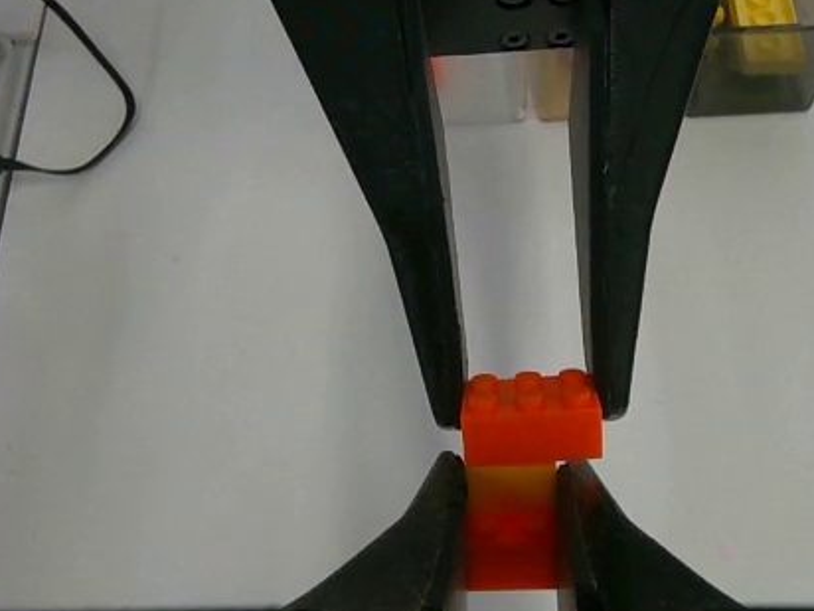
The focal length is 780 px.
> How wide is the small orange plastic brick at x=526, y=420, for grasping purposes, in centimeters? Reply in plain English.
For the small orange plastic brick at x=526, y=420, the width is 2.4 centimeters.
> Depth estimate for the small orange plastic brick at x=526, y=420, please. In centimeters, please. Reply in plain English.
Measured from the camera, the small orange plastic brick at x=526, y=420 is 13.4 centimeters away.
